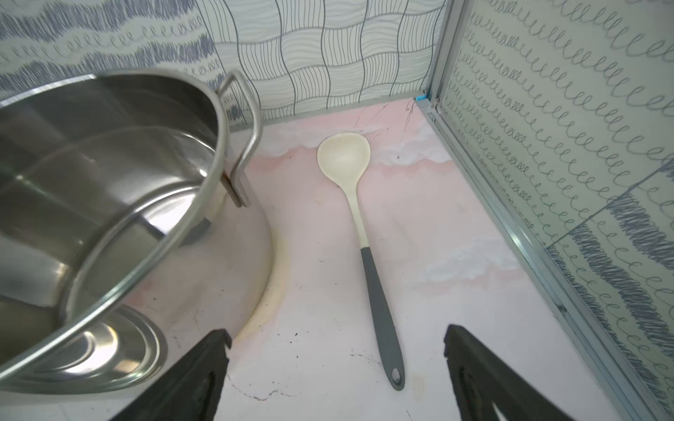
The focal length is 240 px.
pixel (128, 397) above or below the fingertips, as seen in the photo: Below.
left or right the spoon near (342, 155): Right.
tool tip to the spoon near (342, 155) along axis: 31.9 centimetres.
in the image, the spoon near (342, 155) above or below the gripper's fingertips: Above.
